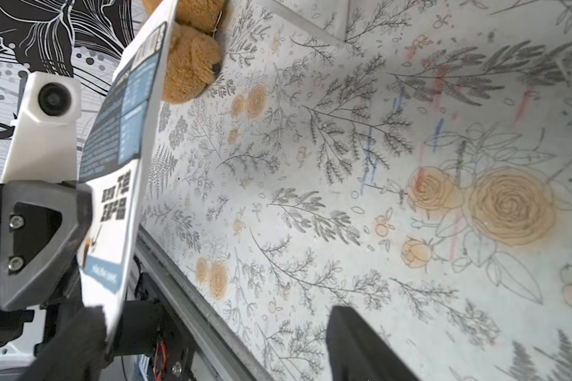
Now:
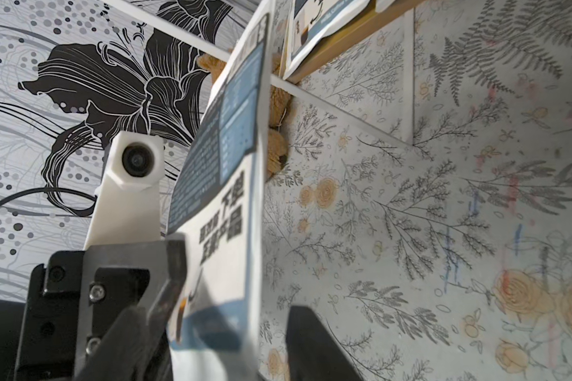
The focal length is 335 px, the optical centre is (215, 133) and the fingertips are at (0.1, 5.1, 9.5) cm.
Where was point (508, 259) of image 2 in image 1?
[425, 156]
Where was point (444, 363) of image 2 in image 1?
[353, 262]
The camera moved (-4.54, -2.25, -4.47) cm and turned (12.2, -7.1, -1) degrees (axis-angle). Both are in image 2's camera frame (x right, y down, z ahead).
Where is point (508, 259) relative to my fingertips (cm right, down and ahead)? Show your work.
Same point in image 1: (425, 156)
Lens distortion: small, but non-square pixels can throw off triangulation
Estimated depth ~ 24.0 cm
Right of the camera ~ 21.0 cm
Down from the camera ~ 8.4 cm
Offset = (right, down, depth) - fingertips = (21.0, 8.4, 24.0) - (0.1, 5.1, 9.5) = (20.9, 3.3, 14.5) cm
Would the fingertips close on that exact spot? no
